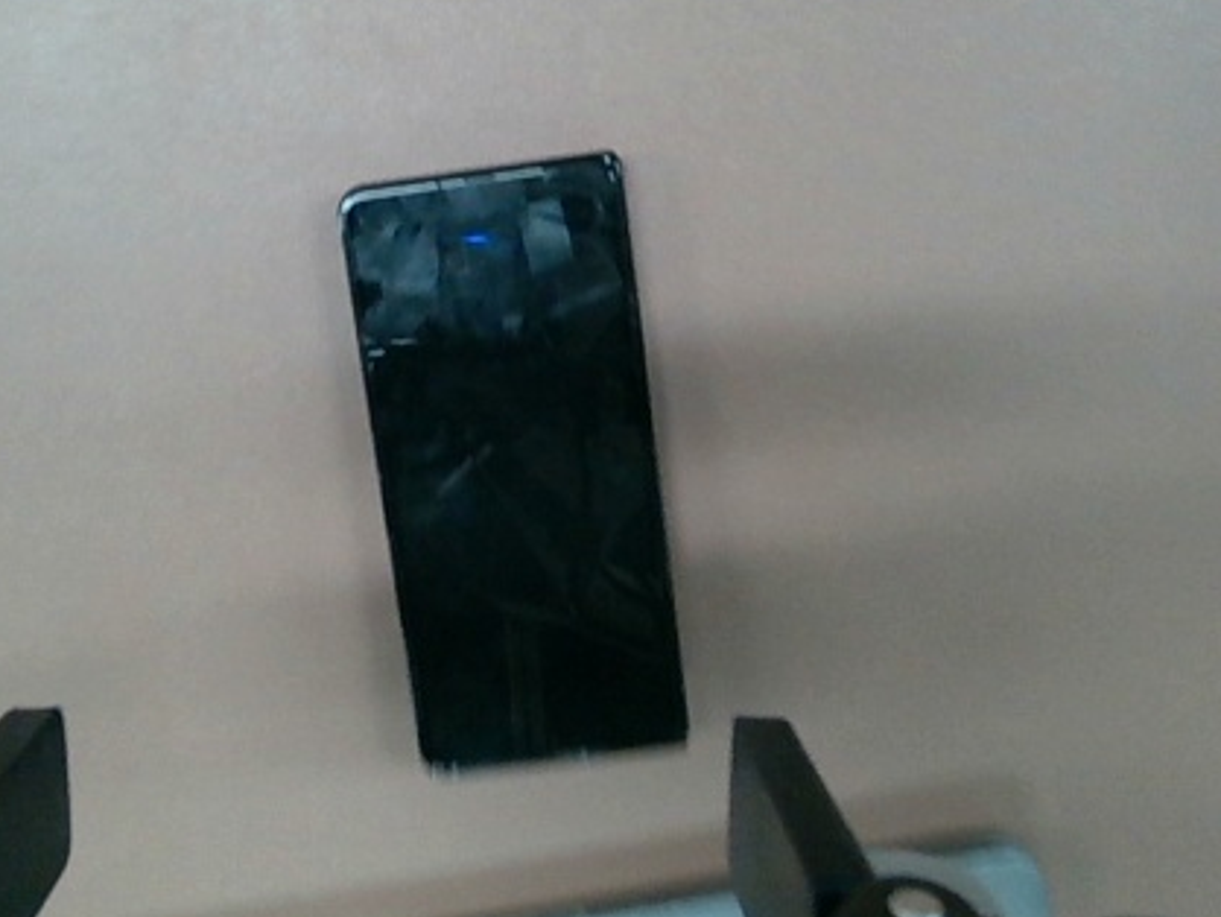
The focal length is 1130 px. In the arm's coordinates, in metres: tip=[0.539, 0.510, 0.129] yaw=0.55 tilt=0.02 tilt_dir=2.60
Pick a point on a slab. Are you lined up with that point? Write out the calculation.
Slab: at (512, 459)
Going straight down, the gripper lands at: (440, 522)
Gap right in the picture ~ 0.019 m
Gap up in the picture ~ 0.015 m
Picture right, in the arm's axes = (cos(yaw), sin(yaw)) = (cos(0.55), sin(0.55)) = (0.853, 0.523)
Picture up, in the arm's axes = (-sin(yaw), cos(yaw)) = (-0.523, 0.853)
Move = gap right * picture right + gap up * picture up = 0.019 * (0.853, 0.523) + 0.015 * (-0.523, 0.853) = (0.008, 0.023) m
New position = tip + move = (0.539, 0.510) + (0.008, 0.023) = (0.547, 0.533) m
Length of the move = sqrt(0.008**2 + 0.023**2) = 0.024 m
Lined up (within 0.02 m)? 0.024 >= 0.02, so no
